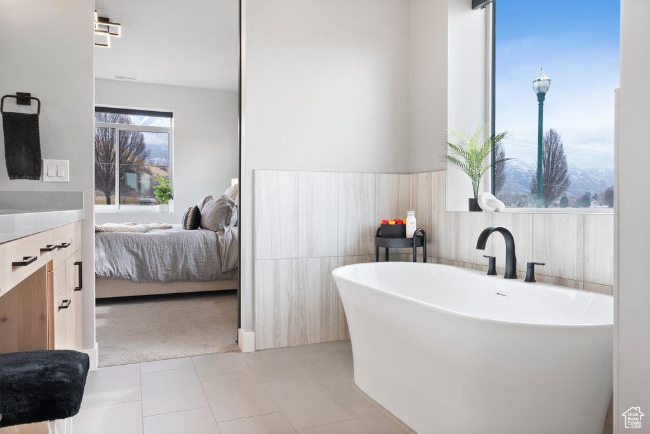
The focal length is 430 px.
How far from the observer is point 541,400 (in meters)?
1.42

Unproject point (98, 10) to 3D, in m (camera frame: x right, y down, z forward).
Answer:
(-2.12, -1.94, 4.06)

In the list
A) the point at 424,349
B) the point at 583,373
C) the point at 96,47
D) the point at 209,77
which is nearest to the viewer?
the point at 583,373

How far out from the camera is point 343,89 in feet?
10.1

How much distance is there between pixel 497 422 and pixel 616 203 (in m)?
1.02

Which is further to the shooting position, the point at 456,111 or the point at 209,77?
the point at 209,77

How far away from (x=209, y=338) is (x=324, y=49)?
2191 millimetres

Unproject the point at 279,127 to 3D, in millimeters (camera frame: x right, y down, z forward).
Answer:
(-302, -593, 2883)

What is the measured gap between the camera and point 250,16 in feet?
9.12

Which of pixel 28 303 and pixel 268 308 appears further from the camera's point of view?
pixel 268 308

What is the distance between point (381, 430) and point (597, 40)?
229cm

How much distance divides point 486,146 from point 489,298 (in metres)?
0.96

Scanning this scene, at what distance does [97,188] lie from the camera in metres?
6.51

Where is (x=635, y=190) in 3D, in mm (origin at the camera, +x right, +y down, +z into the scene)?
(541, -47, 756)

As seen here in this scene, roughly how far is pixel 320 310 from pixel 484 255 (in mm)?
1142

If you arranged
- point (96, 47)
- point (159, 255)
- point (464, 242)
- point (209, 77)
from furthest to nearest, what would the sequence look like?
point (209, 77) → point (96, 47) → point (159, 255) → point (464, 242)

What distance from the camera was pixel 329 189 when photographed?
301 centimetres

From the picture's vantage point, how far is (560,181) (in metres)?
2.56

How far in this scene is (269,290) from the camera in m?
2.85

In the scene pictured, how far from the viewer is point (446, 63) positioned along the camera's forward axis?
9.61 feet

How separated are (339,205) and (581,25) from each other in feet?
5.82

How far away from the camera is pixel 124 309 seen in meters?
3.86

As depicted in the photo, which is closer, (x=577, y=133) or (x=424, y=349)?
(x=424, y=349)
